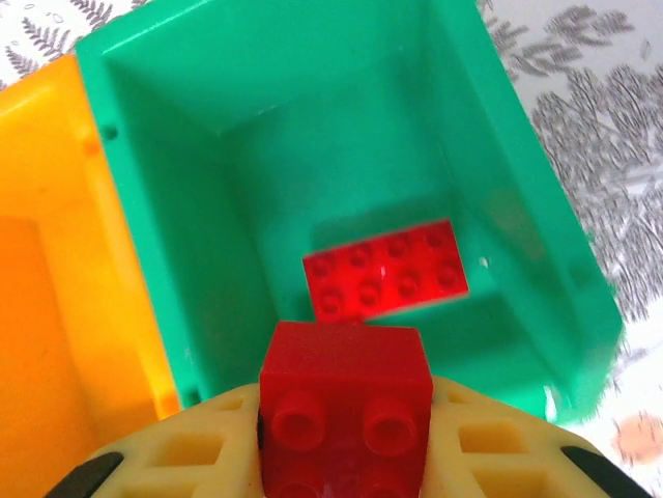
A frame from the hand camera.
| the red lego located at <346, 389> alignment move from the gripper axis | right 0.1 centimetres, up 1.9 centimetres |
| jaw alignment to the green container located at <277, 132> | left 2.8 centimetres, up 3.9 centimetres |
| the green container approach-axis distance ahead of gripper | 13.6 centimetres |
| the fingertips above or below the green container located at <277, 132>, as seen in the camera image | below |
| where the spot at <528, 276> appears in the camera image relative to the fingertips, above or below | above |
